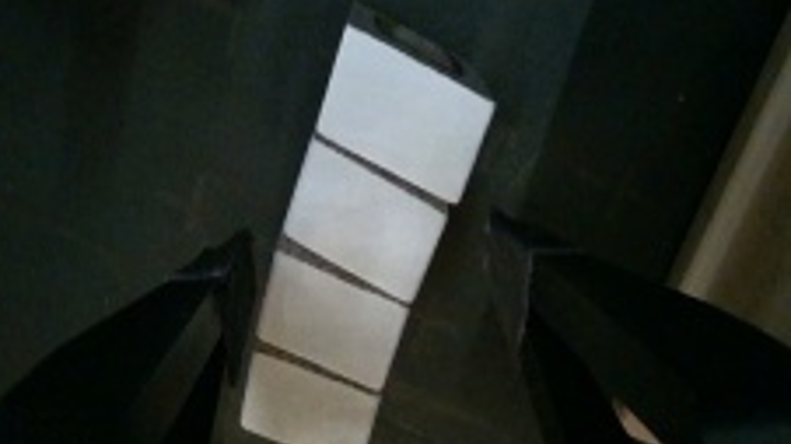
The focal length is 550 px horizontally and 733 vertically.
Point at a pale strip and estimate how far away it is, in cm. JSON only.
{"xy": [369, 249], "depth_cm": 14.3}
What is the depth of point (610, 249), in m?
0.176
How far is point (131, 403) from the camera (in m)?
0.077
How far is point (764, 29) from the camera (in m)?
0.155
